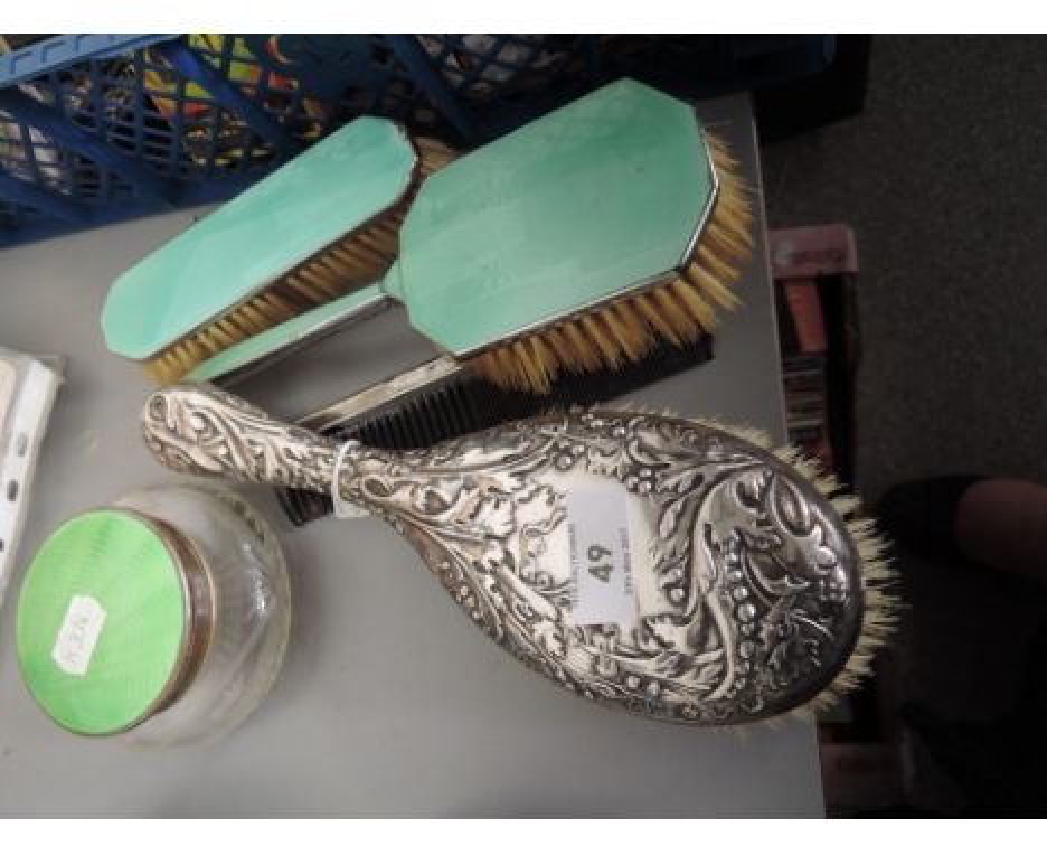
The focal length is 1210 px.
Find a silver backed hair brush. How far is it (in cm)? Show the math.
Position in the image: (600, 547)
Edge pixels: (144, 412), (889, 627)
Span in the image = sqrt((889 - 144)**2 + (627 - 412)**2) = 775 px
Real span ~ 21.8 cm
Distance from the camera = focal length * real span / span in the image = 1210 * 21.8 / 775 = 34.0 cm
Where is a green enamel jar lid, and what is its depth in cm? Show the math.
Position in the image: (110, 621)
Edge pixels: (81, 733), (137, 515)
Span in the image = sqrt((137 - 81)**2 + (733 - 515)**2) = 225 px
Real span ~ 6.9 cm
Distance from the camera = focal length * real span / span in the image = 1210 * 6.9 / 225 = 37.1 cm
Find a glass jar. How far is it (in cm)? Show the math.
Position in the image: (155, 616)
Edge pixels: (25, 683), (283, 553)
Span in the image = sqrt((283 - 25)**2 + (683 - 553)**2) = 289 px
Real span ~ 9.0 cm
Distance from the camera = focal length * real span / span in the image = 1210 * 9.0 / 289 = 37.7 cm
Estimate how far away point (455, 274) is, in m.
0.369
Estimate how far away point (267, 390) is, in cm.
42.7
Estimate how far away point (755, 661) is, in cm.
32.7
